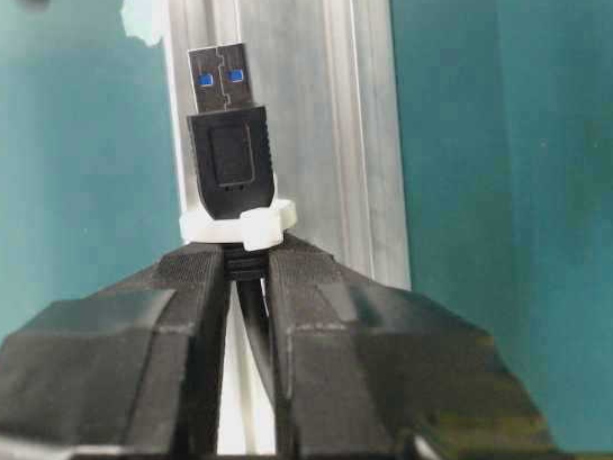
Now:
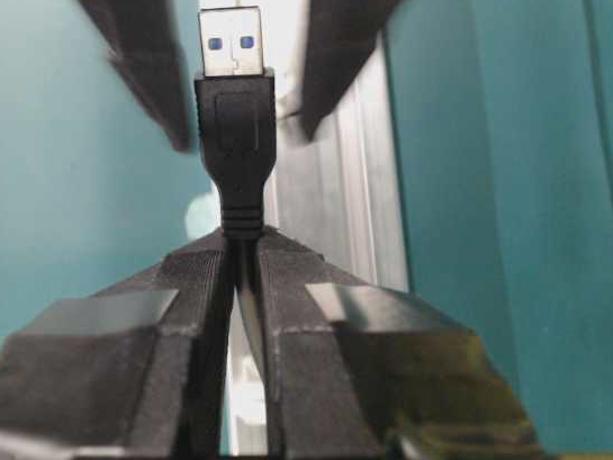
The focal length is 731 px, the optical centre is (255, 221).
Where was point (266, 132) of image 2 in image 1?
moved
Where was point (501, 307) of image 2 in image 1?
[496, 124]
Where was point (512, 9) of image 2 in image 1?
out of view
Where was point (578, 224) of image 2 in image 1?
[591, 25]
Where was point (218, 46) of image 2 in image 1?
moved
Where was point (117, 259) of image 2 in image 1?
[39, 67]
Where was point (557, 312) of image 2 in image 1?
[559, 129]
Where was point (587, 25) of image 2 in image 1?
out of view
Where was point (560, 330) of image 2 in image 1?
[561, 149]
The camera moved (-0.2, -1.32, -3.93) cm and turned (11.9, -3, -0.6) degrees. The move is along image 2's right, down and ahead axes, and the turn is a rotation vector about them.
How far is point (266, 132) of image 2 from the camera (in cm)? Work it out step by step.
Match in image 1: it moved, so can't triangulate
Estimated depth ≈ 14.8 cm
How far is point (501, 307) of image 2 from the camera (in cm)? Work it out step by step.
Match in image 1: (496, 124)
Lens distortion: small
Corrected for the turn = (496, 124) rotated by (-11.9, 3, 0.6) degrees = (538, 279)
Parallax in x = 538 - 501 = 37 px
Pixels from centre = 538 - 255 = 283 px
Depth = (focal length · move right - pixels from centre · move ahead) / parallax = (731 · (-0.2) - 283 · (-3.93)) / 37 = (-146.2 - (-1112.19)) / 37 = 965.99 / 37 = 26.1 cm
